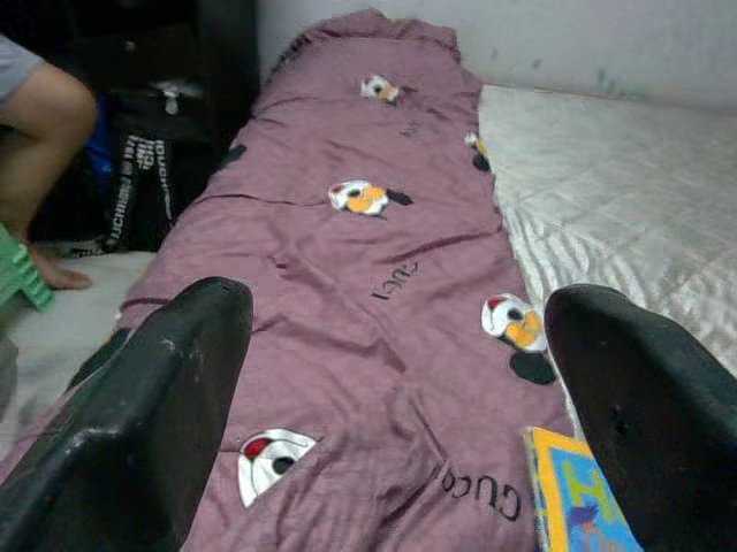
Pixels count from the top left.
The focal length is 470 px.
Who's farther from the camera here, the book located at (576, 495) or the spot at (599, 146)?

spot at (599, 146)

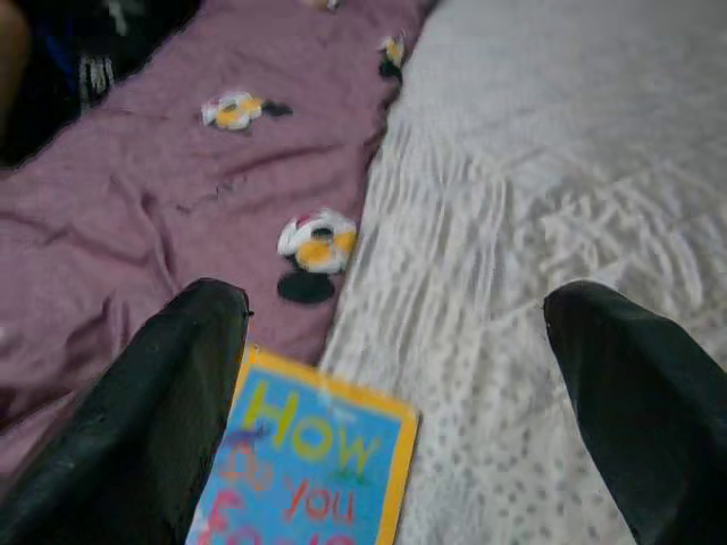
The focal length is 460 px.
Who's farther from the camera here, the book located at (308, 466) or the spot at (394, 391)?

spot at (394, 391)

